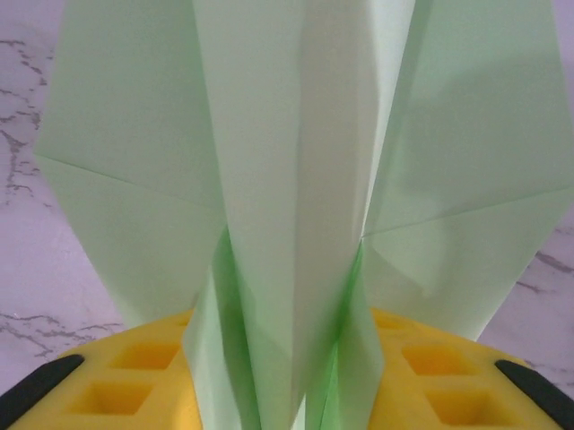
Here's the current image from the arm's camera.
distance from camera to the spot at pixel (200, 129)? (in inches)
Answer:
3.5 inches
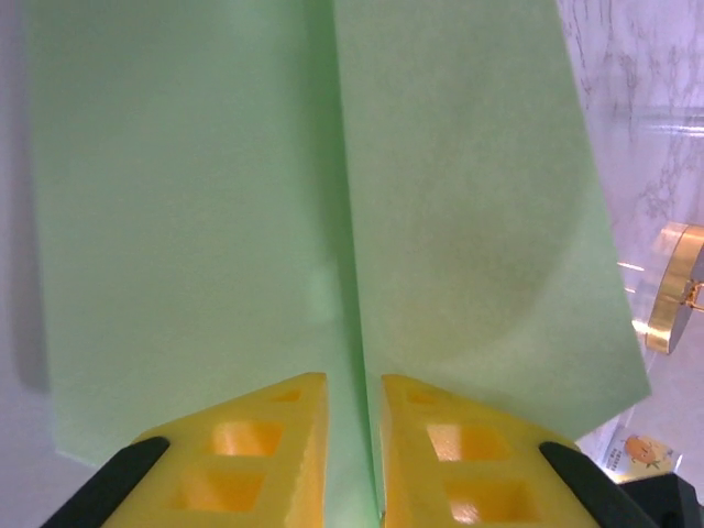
distance from camera to the spot at pixel (138, 266)? (in inches)
Answer:
3.0 inches
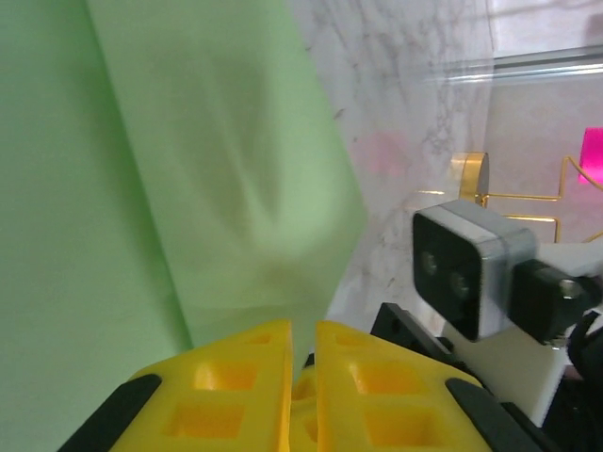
distance from camera to the spot at pixel (183, 146)? (in inches)
Answer:
4.1 inches
